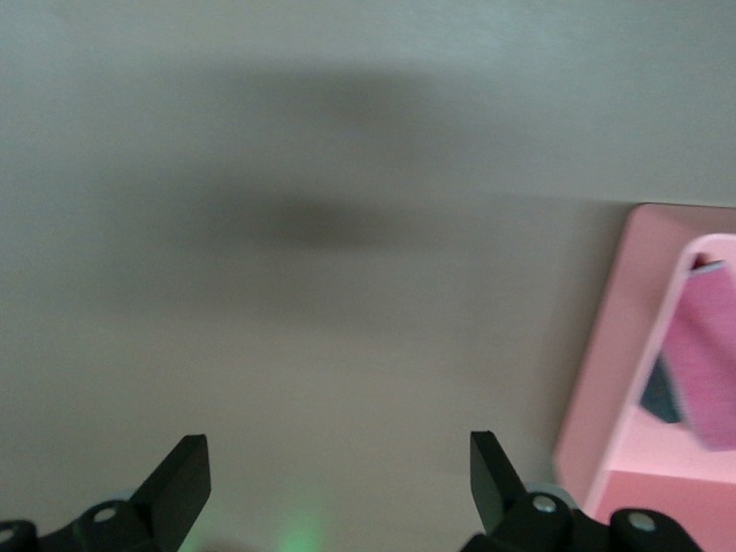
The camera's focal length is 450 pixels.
[request] Find the distance between the point at <420, 223> and the camera. (Unit: cm)
[reply] 39.1 centimetres
[request] Find the distance between the cloth at <704, 373> and the camera. (Unit: cm)
[reply] 36.8 centimetres
[request] Find the distance between the point at <581, 524> and the camera. (Unit: cm)
[reply] 10.2 centimetres
